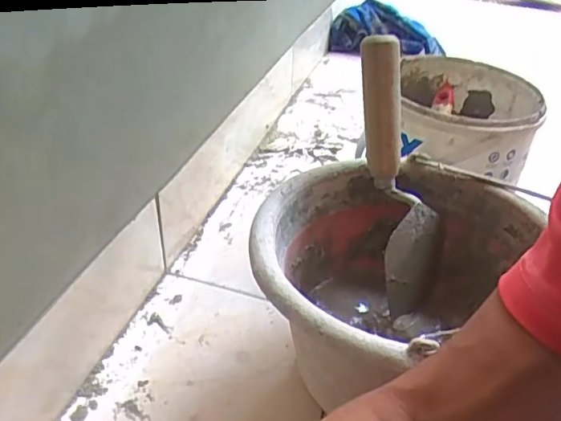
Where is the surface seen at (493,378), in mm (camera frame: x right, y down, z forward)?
(94, 75, 251)

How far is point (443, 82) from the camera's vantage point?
674 mm

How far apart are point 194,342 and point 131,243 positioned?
4.37 inches

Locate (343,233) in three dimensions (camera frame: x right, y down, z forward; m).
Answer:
(0.060, 0.022, 0.535)

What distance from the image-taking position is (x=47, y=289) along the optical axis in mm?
419

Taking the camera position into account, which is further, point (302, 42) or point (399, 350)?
point (302, 42)

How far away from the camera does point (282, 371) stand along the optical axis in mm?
514

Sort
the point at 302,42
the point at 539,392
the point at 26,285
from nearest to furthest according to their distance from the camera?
1. the point at 539,392
2. the point at 26,285
3. the point at 302,42

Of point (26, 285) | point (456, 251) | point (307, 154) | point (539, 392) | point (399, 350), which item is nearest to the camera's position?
point (539, 392)

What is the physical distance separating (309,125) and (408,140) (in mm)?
365

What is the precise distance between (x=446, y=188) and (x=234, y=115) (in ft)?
1.05

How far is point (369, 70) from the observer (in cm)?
48.3

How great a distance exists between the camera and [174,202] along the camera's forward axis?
606 mm

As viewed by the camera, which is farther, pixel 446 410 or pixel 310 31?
pixel 310 31

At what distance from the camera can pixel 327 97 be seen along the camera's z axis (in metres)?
1.00

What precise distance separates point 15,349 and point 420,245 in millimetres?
336

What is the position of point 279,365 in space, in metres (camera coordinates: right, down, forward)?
(-0.001, 0.142, 0.520)

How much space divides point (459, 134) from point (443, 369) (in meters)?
0.31

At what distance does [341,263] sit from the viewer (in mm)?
548

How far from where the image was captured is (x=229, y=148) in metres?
0.74

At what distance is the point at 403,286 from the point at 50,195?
300 millimetres

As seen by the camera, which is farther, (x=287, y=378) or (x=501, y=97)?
(x=501, y=97)

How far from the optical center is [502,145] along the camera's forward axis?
54.9cm
